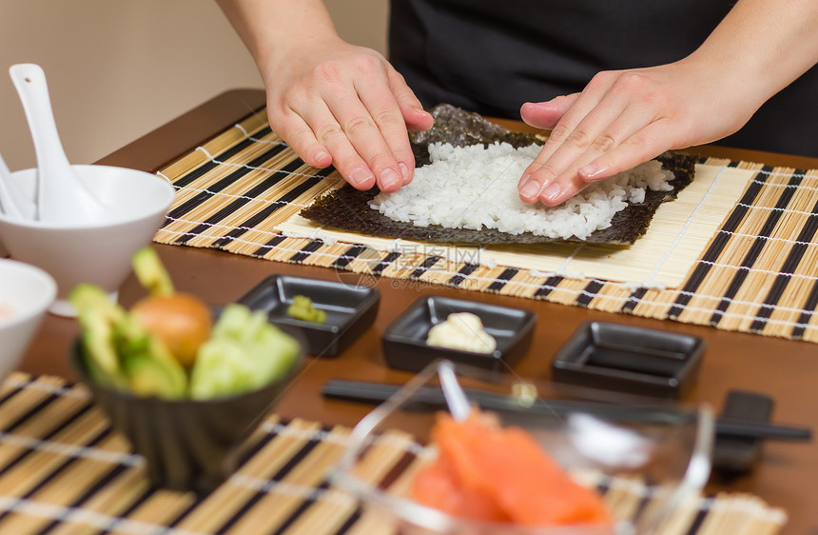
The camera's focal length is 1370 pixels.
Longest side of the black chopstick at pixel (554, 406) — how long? 0.220 m
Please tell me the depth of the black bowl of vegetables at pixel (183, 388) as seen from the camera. 0.572 m
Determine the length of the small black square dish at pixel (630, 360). 0.073 m
